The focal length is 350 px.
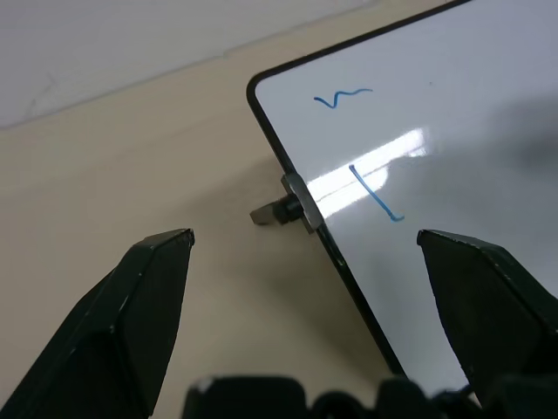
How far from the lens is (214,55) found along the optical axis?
412 millimetres

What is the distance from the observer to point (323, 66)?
20.3cm

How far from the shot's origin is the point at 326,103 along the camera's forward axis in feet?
0.64

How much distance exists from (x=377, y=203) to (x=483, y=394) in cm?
12.1

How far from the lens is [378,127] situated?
19.7cm

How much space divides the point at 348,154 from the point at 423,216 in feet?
0.17

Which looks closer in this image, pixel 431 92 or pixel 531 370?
pixel 531 370

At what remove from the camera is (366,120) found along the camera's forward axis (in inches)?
7.76

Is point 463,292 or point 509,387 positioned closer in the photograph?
point 509,387

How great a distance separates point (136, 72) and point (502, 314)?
1.428 ft

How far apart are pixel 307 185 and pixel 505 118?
0.14m

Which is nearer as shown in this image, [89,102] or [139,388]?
[139,388]

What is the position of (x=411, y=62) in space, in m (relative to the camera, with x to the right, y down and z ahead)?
(0.082, -0.092, 0.211)

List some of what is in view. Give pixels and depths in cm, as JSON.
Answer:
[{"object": "short stroke", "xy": [372, 194], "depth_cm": 18.6}, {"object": "wavy squiggle", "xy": [338, 94], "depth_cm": 19.9}, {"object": "side knob", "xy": [277, 213], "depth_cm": 17.8}]

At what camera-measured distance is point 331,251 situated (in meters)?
0.17

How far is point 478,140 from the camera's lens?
204 millimetres

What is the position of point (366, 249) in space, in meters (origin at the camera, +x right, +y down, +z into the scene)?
(0.045, 0.020, 0.178)

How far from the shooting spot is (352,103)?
0.651 ft
